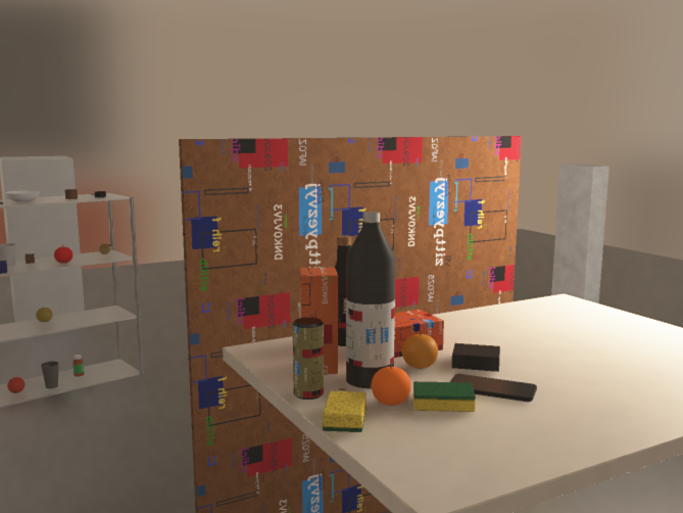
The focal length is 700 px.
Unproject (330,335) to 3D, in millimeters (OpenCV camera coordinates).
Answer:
(-21, 148, 1302)

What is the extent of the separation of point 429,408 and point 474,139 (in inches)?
40.37

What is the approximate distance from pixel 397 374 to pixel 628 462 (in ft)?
1.22

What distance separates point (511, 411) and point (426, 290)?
841mm

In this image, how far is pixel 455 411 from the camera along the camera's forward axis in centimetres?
114.6

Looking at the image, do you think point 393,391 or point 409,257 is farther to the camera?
point 409,257

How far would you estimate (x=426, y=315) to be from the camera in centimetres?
148.2

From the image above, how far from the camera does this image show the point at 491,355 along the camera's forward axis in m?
1.34

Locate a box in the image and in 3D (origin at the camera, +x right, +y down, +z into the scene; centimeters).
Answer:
(476, 357), at (25.8, 19.3, 133.3)

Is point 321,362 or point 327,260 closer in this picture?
point 321,362

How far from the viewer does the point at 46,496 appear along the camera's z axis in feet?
6.98

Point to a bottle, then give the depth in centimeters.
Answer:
(370, 304), 121.6 centimeters

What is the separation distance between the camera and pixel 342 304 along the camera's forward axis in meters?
1.46

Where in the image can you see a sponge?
(443,397)

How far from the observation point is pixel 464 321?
65.57 inches

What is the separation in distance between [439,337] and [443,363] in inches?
3.22

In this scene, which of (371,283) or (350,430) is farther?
(371,283)

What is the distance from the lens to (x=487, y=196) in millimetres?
2019

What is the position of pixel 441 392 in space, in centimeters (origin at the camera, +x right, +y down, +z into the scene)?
(16.6, 22.6, 115.5)

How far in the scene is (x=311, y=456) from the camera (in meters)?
1.88

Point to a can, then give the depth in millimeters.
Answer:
[307,358], 1178 millimeters
